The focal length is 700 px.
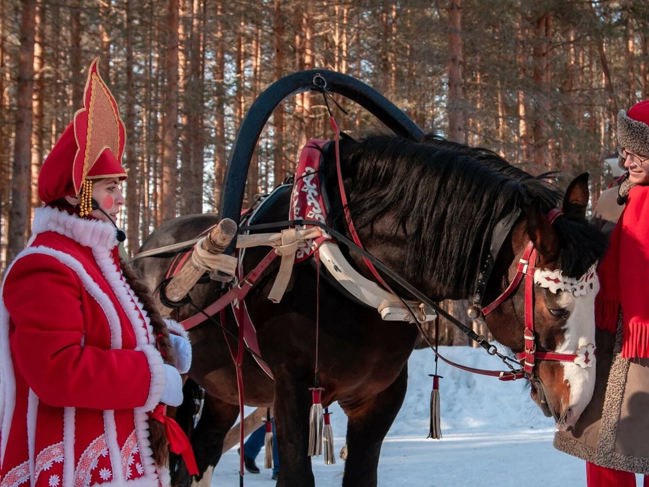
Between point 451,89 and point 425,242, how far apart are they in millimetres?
8173

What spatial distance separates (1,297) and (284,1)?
11.9 metres

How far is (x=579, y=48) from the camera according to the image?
18.5m

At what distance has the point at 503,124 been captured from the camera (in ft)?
45.1

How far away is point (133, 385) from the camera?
164 centimetres

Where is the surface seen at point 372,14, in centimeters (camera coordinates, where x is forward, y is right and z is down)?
(1217, 83, -397)

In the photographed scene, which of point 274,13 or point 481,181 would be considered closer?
point 481,181

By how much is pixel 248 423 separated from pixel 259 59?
597 inches

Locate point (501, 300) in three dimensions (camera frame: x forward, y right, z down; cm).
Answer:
(237, 61, 19)

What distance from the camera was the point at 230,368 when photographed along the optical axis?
331cm

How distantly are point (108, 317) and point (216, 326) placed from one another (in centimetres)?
156

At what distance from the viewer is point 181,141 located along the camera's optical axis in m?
17.1

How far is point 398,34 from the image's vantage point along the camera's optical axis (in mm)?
13473

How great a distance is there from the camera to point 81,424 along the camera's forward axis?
65.0 inches

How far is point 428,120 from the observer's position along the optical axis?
14651mm

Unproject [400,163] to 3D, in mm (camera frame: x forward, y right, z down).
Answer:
(2734, 296, -314)

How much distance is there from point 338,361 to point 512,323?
0.72 m

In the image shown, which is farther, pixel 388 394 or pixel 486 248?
pixel 388 394

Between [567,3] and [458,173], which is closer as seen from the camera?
[458,173]

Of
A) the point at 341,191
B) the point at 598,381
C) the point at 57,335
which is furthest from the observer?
the point at 341,191

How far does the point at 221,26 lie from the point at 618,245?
14783 millimetres

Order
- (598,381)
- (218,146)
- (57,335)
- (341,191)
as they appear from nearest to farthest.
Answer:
(57,335) → (598,381) → (341,191) → (218,146)

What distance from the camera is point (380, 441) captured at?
9.99 feet
